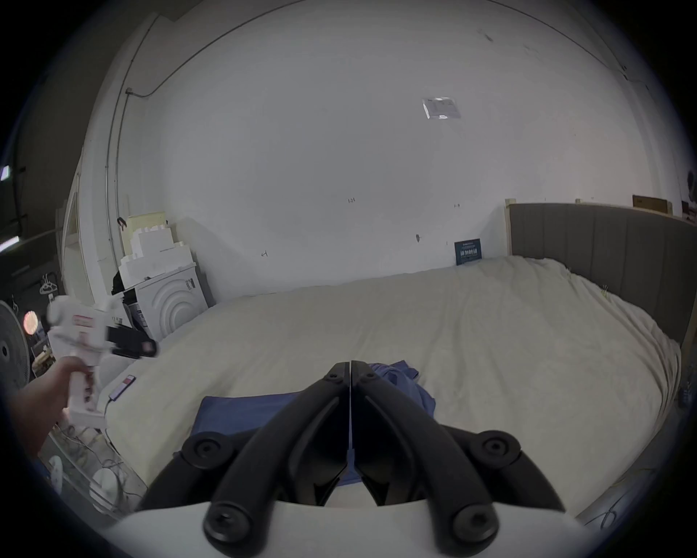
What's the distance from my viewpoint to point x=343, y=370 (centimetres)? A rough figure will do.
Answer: About 10 centimetres.
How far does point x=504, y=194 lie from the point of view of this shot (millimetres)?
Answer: The depth is 983 millimetres.
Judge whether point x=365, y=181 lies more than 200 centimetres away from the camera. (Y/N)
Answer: N
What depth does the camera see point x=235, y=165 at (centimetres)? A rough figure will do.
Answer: Roughly 116 centimetres.
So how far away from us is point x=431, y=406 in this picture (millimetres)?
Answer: 305 millimetres or so.
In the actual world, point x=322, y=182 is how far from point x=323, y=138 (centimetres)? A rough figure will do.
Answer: I'd say 28 centimetres.
